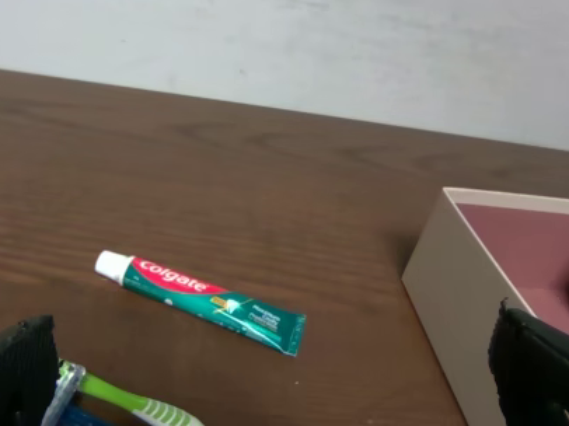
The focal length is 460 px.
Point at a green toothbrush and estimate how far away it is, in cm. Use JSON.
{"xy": [96, 390], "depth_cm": 24.2}
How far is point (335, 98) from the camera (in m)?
0.616
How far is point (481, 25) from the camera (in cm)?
56.9
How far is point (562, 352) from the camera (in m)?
0.072
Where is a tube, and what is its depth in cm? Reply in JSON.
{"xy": [226, 307], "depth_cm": 29.8}
